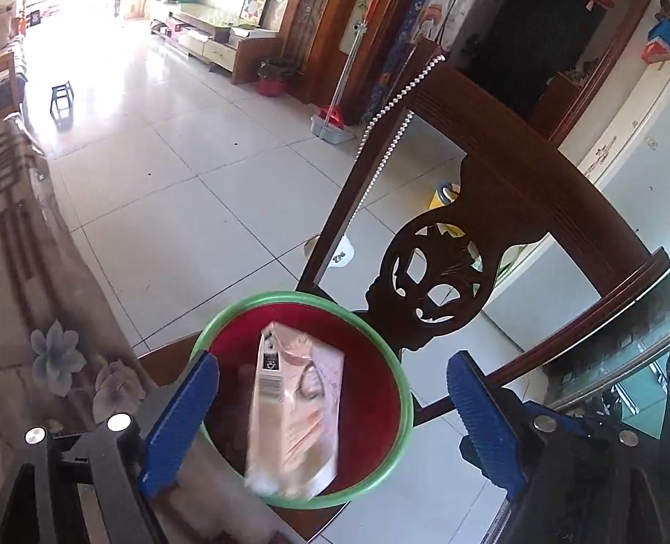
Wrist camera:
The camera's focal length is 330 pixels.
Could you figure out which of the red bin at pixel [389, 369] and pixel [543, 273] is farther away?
pixel [543, 273]
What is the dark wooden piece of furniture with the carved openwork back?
A chair
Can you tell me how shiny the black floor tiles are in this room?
The floor tiles aren't black; they are white or very pale, and they look shiny.
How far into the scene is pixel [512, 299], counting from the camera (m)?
1.31 meters
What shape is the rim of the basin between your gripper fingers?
The basin's rim is round.
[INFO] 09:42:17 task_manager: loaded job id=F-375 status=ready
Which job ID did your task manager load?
F-375
